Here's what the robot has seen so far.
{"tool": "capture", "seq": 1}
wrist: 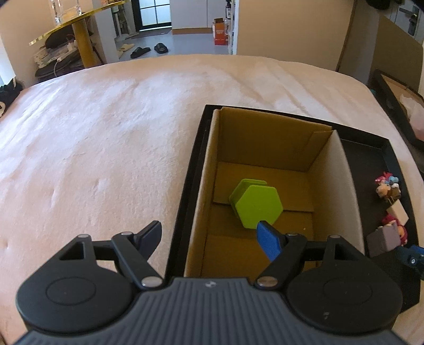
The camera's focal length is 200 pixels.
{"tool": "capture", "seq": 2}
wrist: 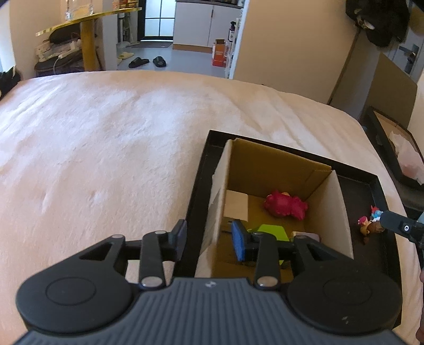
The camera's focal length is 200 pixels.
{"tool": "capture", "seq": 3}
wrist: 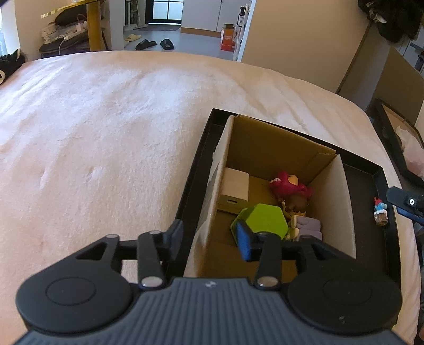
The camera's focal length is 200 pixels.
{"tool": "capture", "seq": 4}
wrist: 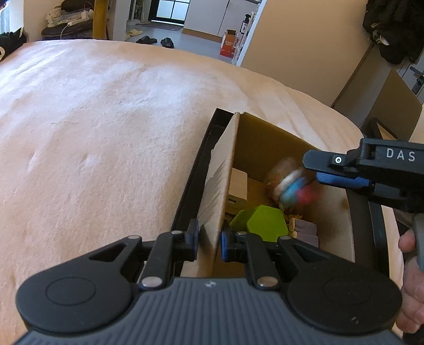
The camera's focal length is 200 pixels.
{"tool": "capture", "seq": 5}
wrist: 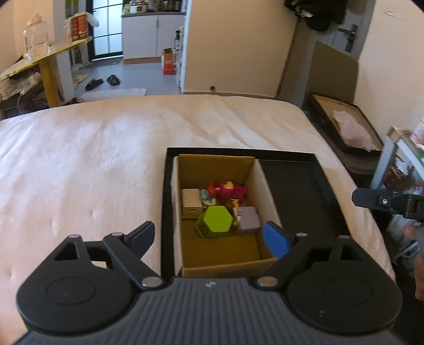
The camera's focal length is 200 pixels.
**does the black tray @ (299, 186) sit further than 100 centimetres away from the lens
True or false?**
False.

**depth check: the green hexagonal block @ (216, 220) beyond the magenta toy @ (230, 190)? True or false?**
False.

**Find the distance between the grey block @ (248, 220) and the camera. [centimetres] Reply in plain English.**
The camera depth at the grey block @ (248, 220) is 33.7 centimetres.

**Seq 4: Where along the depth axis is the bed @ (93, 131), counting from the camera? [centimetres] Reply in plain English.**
The distance from the camera to the bed @ (93, 131) is 27.2 centimetres.

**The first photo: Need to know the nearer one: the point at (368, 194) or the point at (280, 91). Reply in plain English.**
Comparing the point at (368, 194) and the point at (280, 91), the smaller distance from the camera belongs to the point at (368, 194).

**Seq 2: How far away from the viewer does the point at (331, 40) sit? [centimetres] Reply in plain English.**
From where the picture was taken, the point at (331, 40) is about 105.2 centimetres away.

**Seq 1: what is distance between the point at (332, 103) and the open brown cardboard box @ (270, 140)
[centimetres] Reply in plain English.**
The 3D distance between the point at (332, 103) and the open brown cardboard box @ (270, 140) comes to 33.6 centimetres.

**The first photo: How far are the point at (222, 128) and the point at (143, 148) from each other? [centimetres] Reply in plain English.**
The direct distance between the point at (222, 128) and the point at (143, 148) works out to 15.3 centimetres.

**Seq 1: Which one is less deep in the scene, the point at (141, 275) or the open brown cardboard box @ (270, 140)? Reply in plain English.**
Between the point at (141, 275) and the open brown cardboard box @ (270, 140), the one more in the foreground is the point at (141, 275).

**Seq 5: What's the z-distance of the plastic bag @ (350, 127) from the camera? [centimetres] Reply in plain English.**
The plastic bag @ (350, 127) has a depth from the camera of 65.2 centimetres.

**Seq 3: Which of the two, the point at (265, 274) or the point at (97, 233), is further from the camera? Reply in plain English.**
Comparing how far the point at (265, 274) and the point at (97, 233) are from the camera, the farther is the point at (97, 233).

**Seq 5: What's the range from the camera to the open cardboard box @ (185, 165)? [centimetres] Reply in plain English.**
From the look of it, the open cardboard box @ (185, 165) is 35.9 centimetres from the camera.

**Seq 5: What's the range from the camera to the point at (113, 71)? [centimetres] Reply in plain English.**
Along the camera's viewing axis, the point at (113, 71) is 210.4 centimetres out.

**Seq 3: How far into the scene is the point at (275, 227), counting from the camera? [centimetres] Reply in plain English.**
The z-distance from the camera to the point at (275, 227) is 19.5 centimetres.

